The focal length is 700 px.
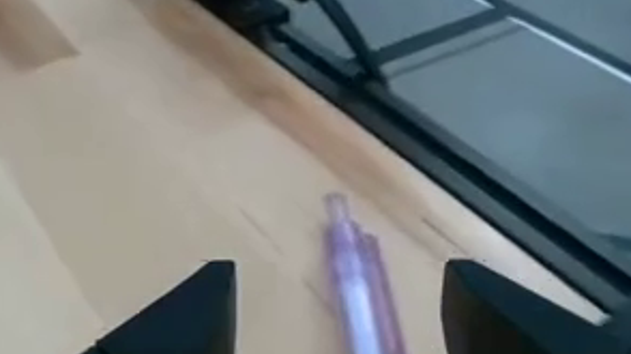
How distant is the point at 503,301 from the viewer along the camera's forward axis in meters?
0.09

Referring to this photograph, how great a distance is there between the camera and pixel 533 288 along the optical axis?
17.2cm

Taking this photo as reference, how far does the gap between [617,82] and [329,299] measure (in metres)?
1.70

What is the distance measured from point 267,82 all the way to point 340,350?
112 mm

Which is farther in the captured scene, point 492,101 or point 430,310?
point 492,101

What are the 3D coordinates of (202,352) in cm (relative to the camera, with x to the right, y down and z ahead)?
(-1.3, 2.0, 7.8)

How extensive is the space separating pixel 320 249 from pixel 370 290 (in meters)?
0.02

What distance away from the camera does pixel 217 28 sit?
268 mm

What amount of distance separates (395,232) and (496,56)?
5.422 feet

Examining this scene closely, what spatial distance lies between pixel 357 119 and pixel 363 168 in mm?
24

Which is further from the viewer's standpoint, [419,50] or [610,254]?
[419,50]

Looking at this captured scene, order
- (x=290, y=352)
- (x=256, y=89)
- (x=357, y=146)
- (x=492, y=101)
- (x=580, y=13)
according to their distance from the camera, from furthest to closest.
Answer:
1. (x=580, y=13)
2. (x=492, y=101)
3. (x=256, y=89)
4. (x=357, y=146)
5. (x=290, y=352)

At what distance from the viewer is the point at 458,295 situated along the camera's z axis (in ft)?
0.33

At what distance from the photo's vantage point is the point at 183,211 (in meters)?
0.19

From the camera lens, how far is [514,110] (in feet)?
5.14

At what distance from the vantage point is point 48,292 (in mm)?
162

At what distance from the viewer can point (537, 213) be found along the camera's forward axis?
0.622 feet

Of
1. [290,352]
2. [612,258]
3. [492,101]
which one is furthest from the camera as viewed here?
[492,101]

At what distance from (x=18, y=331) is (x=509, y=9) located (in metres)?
1.94

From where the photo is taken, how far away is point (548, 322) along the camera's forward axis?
83 millimetres

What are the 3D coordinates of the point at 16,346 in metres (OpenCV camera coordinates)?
(-0.066, 0.037, 0.150)

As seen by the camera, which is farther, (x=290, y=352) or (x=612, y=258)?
(x=612, y=258)

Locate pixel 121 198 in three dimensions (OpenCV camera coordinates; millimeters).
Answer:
(-54, 6, 190)
